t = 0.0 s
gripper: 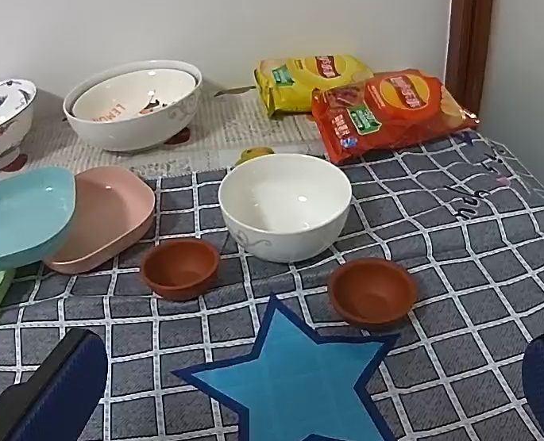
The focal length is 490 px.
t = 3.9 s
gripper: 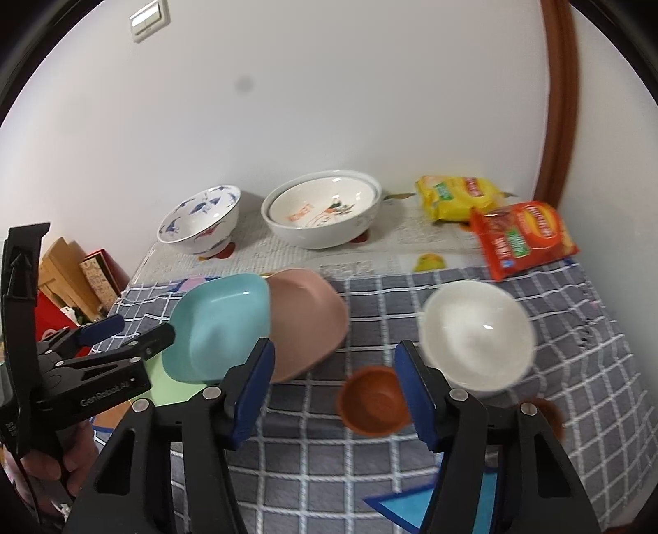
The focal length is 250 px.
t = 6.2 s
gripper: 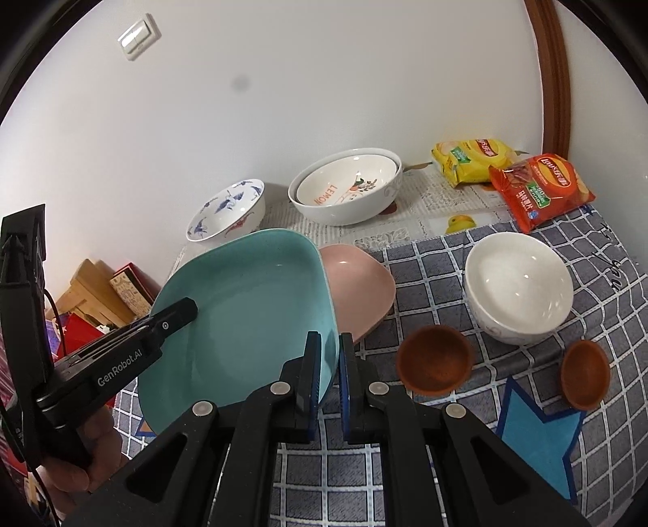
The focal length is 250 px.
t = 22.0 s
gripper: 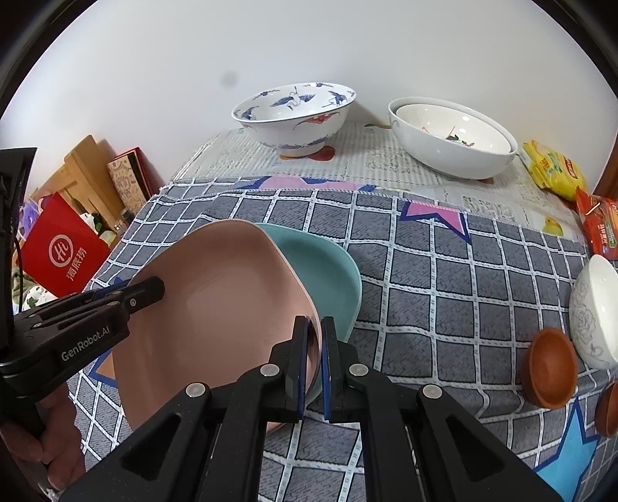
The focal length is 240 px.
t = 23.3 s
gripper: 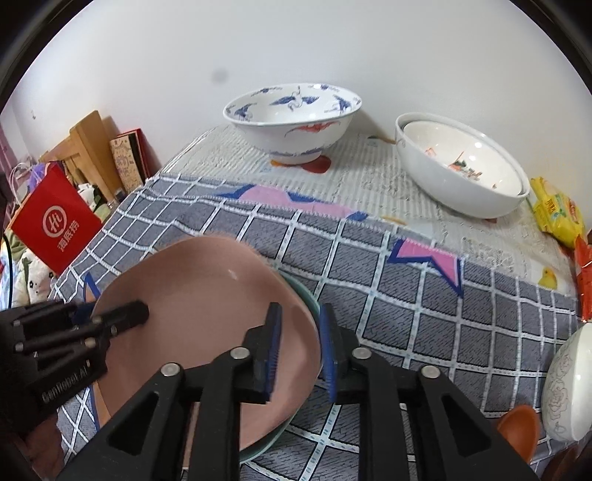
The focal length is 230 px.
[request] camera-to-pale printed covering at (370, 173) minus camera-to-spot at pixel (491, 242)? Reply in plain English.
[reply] Close to 8.0cm.
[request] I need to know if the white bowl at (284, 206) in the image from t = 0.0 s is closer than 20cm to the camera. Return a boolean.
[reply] False
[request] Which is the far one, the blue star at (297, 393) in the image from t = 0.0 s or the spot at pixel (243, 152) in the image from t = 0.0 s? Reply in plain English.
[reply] The spot at pixel (243, 152) in the image from t = 0.0 s, it's more distant.
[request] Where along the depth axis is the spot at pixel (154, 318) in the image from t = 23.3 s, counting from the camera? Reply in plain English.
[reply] About 13.9cm.
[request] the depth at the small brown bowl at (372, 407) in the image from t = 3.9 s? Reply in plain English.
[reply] Maybe 22.1cm.
